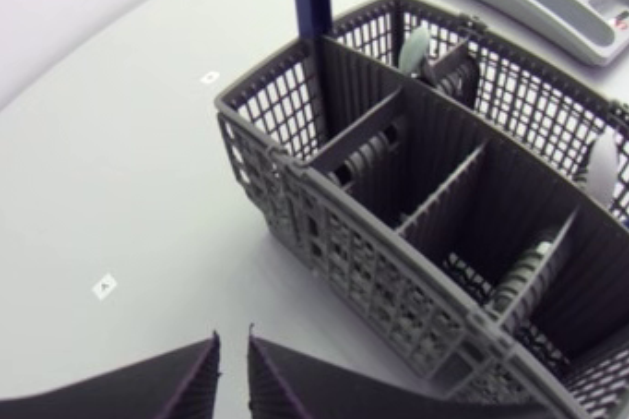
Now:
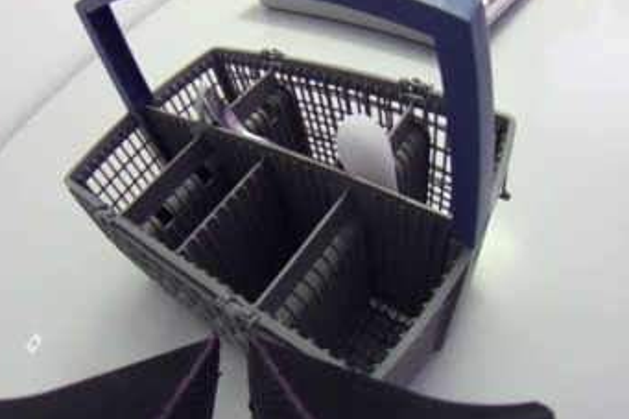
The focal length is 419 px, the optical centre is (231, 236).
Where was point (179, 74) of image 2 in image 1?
[359, 10]
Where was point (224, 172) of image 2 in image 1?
[410, 138]
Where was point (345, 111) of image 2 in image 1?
[540, 110]
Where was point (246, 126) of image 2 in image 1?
[442, 92]
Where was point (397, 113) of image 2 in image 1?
[596, 131]
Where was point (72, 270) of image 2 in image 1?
[164, 207]
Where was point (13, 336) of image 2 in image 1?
[78, 274]
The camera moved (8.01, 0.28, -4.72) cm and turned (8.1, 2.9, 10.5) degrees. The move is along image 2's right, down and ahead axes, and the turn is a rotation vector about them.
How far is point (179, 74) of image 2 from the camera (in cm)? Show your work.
Same point in image 1: (359, 10)
Lens distortion: too large to triangulate
Depth by eye ≈ 28.1 cm
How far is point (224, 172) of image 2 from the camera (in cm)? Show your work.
Same point in image 1: (410, 138)
Lens distortion: too large to triangulate
Depth by eye ≈ 25.4 cm
